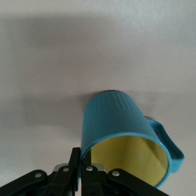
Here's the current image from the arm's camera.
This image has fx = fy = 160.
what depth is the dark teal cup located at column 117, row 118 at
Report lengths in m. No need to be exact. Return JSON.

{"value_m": 0.15}

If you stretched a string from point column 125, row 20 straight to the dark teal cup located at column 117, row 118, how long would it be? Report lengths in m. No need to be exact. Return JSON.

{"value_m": 0.11}

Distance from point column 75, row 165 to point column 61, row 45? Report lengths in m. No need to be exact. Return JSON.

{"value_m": 0.13}

